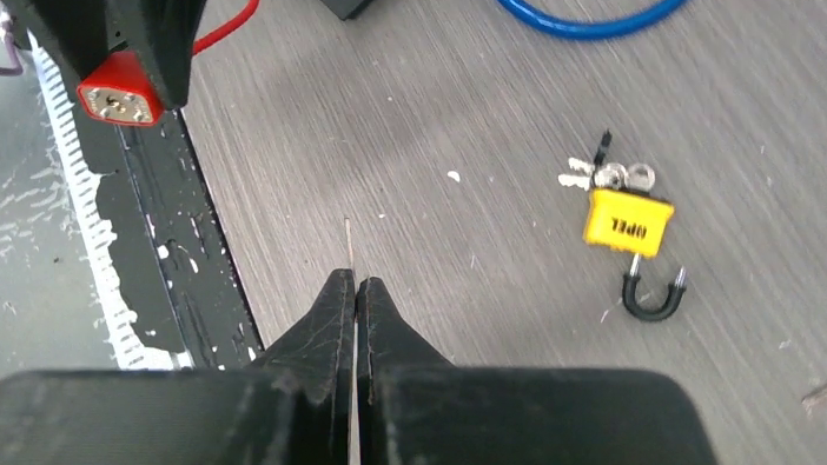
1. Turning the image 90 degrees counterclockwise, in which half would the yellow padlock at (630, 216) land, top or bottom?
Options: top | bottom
top
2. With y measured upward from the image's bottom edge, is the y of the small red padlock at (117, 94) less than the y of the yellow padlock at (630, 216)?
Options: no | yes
no
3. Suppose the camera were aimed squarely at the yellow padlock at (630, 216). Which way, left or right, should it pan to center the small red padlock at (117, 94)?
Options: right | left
left
